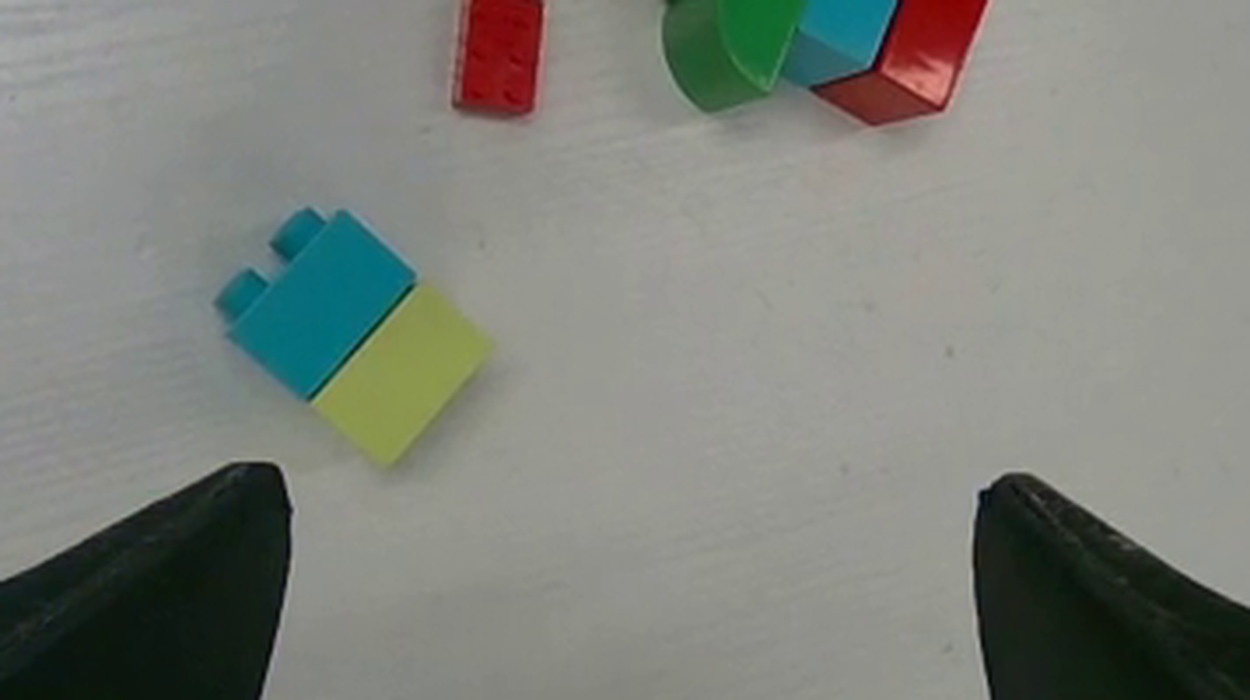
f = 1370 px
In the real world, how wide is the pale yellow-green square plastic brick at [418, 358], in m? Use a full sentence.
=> To grasp the pale yellow-green square plastic brick at [418, 358], the gripper must open about 0.019 metres.
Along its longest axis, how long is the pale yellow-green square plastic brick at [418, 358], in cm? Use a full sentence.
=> The longest visible dimension of the pale yellow-green square plastic brick at [418, 358] is 3.1 centimetres.
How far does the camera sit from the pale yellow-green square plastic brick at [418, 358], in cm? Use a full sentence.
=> Along the camera's viewing axis, the pale yellow-green square plastic brick at [418, 358] is 25.6 centimetres out.
